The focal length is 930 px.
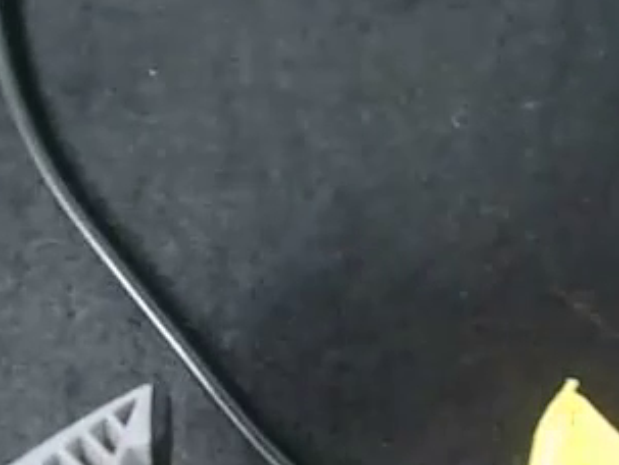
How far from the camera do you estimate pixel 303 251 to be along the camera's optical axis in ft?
0.470

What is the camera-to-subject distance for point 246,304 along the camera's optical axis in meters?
0.143

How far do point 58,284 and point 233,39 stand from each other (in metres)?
0.047

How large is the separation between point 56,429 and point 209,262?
0.119 ft

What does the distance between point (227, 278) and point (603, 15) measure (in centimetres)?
6.7

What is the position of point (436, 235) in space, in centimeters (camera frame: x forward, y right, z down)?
(14.3, 1.9, 0.1)

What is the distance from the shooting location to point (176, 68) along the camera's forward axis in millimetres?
142

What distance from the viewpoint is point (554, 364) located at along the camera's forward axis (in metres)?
0.144

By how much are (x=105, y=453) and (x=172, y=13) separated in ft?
0.226

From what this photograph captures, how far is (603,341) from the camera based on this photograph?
0.474 ft

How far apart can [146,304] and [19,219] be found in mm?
24

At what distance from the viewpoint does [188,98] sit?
0.466 feet

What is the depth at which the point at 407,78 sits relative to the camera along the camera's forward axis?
0.467ft

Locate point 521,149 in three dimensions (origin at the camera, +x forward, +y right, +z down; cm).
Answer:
(14.3, 3.1, -1.2)

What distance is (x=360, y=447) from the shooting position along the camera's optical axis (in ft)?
0.474

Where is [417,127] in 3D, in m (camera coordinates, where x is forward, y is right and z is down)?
(0.143, 0.016, -0.016)

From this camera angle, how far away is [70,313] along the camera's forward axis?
143 mm
